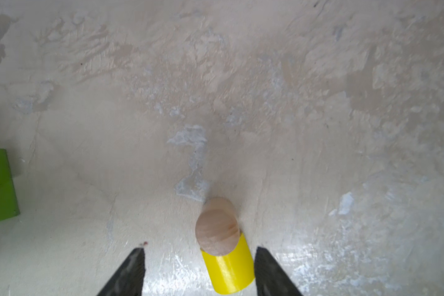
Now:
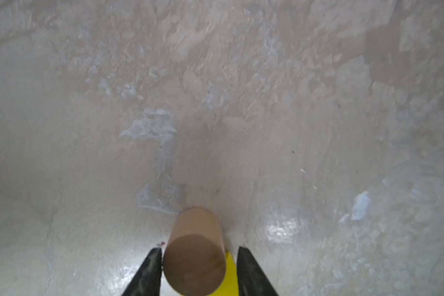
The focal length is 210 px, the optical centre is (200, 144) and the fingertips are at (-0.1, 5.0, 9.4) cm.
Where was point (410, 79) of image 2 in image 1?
[382, 108]
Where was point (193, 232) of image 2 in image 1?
[217, 208]
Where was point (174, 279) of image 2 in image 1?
[203, 240]
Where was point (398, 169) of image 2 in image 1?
[375, 176]
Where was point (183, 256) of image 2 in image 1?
[209, 224]
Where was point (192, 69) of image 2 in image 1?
[220, 98]
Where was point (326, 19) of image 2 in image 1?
[316, 65]
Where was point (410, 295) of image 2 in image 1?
[389, 279]
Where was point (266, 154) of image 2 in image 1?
[272, 160]
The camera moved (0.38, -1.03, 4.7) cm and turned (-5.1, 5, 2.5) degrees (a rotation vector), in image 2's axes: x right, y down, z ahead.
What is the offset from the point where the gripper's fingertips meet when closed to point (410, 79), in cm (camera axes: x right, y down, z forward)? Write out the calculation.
Match in image 1: (382, 108)
Lens distortion: small
Without the rotation = (382, 108) rotated by (5.1, -5, -2.5) degrees = (353, 84)
Disparity in x = 353 - 410 = -57 px
Pixels from centre = 353 - 200 = 153 px
Depth = (focal length * move right - pixels from centre * move ahead) / disparity = (210 * 0.38 - 153 * 4.7) / (-57) = (79.8 - 719.1) / (-57) = -639.3 / (-57) = 11.2 cm
Right of the camera: about 11.3 cm
Down from the camera: about -3.3 cm
From the fingertips = (right, down, depth) - fingertips = (11.3, -3.3, 11.2) - (-0.1, 5.0, 9.4) = (11.4, -8.3, 1.8) cm
Would the fingertips close on that exact spot? no
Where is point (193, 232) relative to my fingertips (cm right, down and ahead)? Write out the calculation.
Match in image 1: (217, 208)
Lens distortion: small
Without the rotation = (217, 208) rotated by (5.1, -5, -2.5) degrees = (201, 187)
Disparity in y = 187 - 232 = -45 px
Pixels from centre = 187 - 144 = 43 px
Depth = (focal length * move down - pixels from centre * move ahead) / disparity = (210 * (-1.03) - 43 * 4.7) / (-45) = (-216.3 - 202.1) / (-45) = -418.4 / (-45) = 9.3 cm
Right of the camera: about -0.3 cm
Down from the camera: about 3.7 cm
From the fingertips = (right, down, depth) - fingertips = (-0.3, 3.7, 9.3) - (-0.1, 5.0, 9.4) = (-0.2, -1.3, -0.1) cm
Would the fingertips close on that exact spot? maybe
